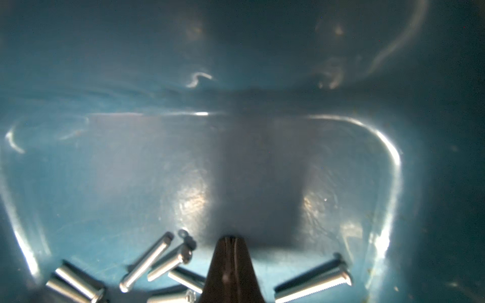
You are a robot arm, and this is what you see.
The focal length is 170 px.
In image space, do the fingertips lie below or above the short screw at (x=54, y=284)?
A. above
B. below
A
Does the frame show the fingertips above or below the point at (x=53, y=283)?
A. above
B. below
A
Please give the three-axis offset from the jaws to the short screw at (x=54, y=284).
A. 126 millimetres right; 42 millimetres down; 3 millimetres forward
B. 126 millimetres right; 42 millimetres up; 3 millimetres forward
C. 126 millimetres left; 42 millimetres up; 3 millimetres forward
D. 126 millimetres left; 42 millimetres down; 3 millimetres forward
D
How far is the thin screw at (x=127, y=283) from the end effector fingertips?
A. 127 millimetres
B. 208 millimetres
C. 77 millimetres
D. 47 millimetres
C
